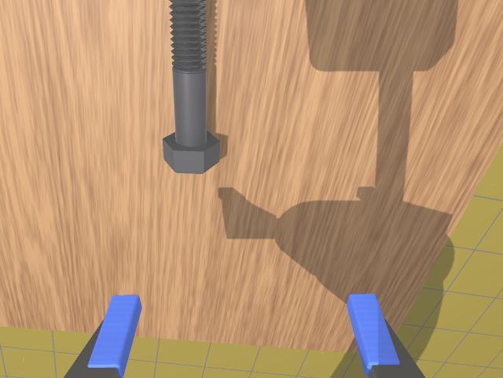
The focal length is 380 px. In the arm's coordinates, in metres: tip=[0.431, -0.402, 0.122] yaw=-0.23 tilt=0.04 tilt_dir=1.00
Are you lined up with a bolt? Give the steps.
Bolt: at (189, 92)
Spot straight below the gripper: (242, 157)
Gap right in the image ≈ -0.023 m
Gap up in the image ≈ 0.043 m
Image right, in the arm's axes = (cos(yaw), sin(yaw)) = (cos(-0.23), sin(-0.23)) = (0.974, -0.228)
Image up, in the arm's axes = (-sin(yaw), cos(yaw)) = (0.228, 0.974)
Move = gap right × image right + gap up × image up = -0.023 × (0.974, -0.228) + 0.043 × (0.228, 0.974) = (-0.013, 0.047) m
New position = tip + move = (0.431, -0.402) + (-0.013, 0.047) = (0.418, -0.355) m
Length of the move = √((-0.013)² + 0.047²) = 0.049 m
Lined up (within 0.02 m)? 0.049 ≥ 0.02, so no
